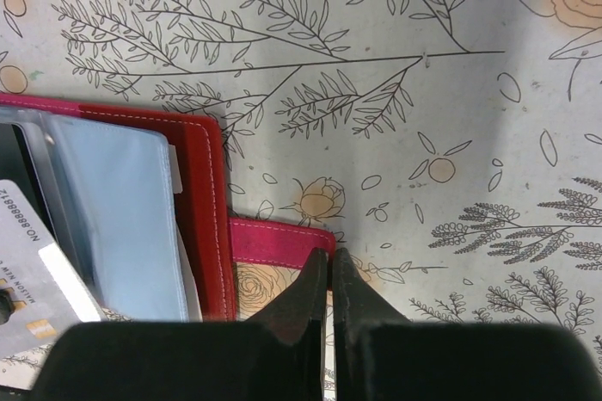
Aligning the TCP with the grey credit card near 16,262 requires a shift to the left.
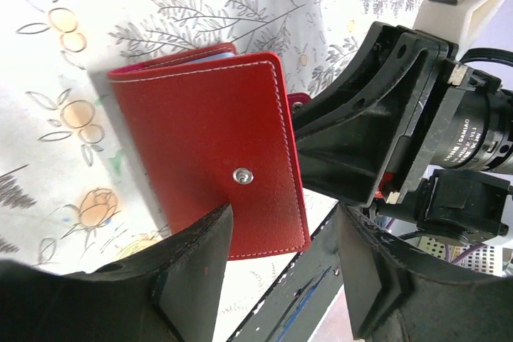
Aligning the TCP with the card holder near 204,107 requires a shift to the left.
